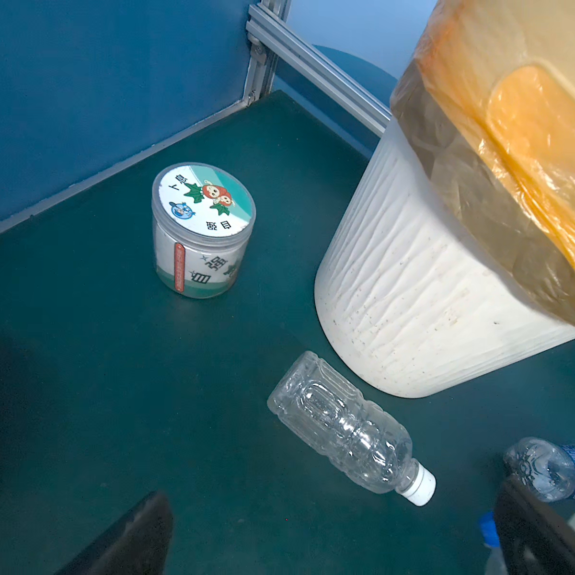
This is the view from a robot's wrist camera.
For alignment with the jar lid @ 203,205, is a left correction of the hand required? Yep.
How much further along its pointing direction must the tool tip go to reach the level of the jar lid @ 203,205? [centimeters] 21 cm from the fingertips.
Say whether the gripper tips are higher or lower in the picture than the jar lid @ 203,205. The gripper tips are lower in the picture.
